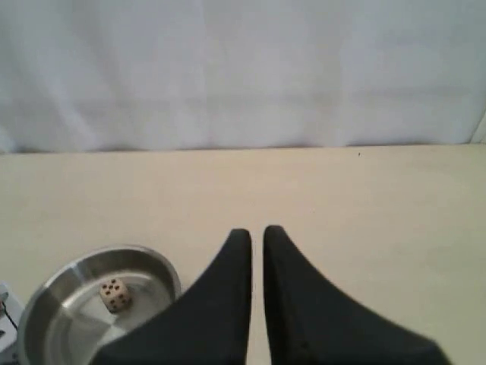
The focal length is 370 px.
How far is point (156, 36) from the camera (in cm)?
55.9
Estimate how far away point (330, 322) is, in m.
0.065
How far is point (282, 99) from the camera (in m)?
0.626
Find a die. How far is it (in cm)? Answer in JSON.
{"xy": [114, 292], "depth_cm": 45.3}
